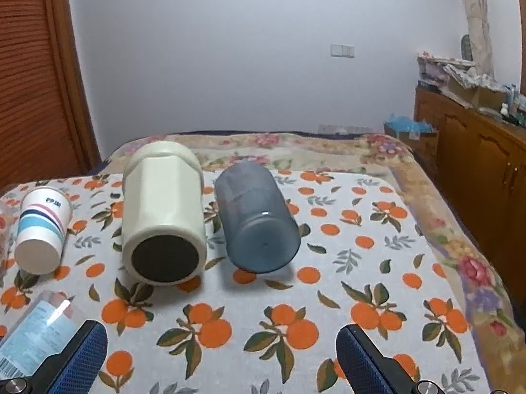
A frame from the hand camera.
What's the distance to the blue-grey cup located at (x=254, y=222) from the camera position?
~0.228 meters
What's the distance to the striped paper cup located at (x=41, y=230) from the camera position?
~0.261 meters
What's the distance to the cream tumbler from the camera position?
~0.216 meters
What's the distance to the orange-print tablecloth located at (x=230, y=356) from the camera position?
~0.198 meters
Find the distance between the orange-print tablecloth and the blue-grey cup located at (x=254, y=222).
~0.101 meters
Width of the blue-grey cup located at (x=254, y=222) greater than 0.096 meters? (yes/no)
no
